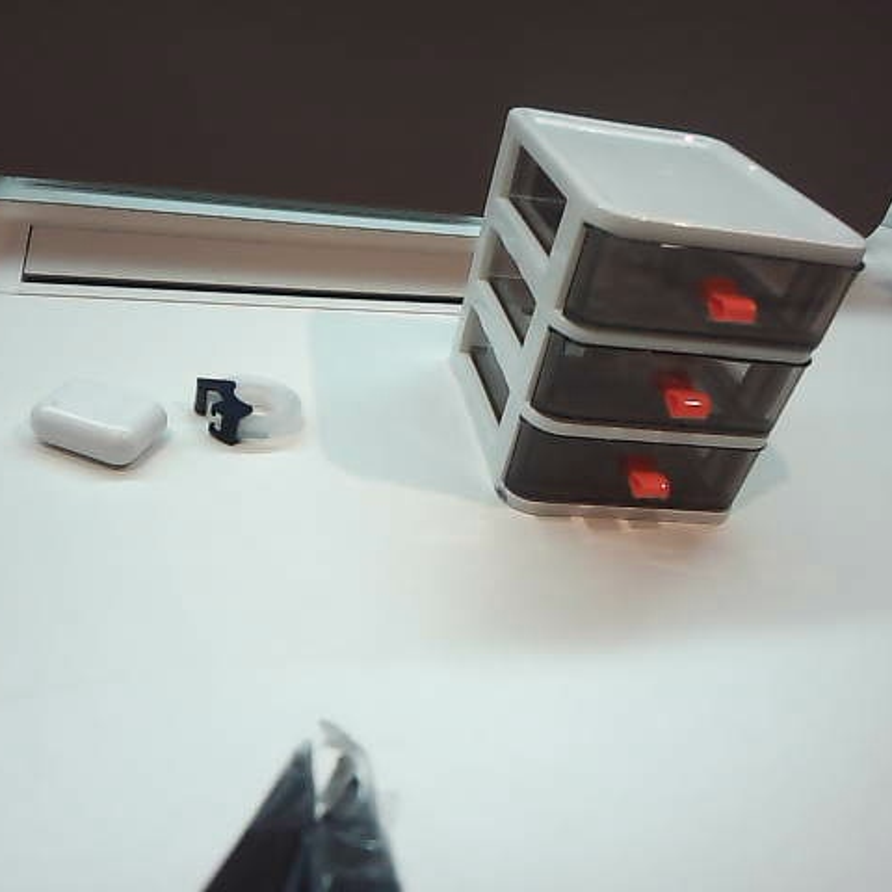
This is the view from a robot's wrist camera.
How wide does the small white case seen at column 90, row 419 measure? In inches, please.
1.4 inches.

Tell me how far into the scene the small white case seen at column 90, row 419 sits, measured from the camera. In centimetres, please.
39.3 centimetres.

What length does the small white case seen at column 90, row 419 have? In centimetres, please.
5.3 centimetres.

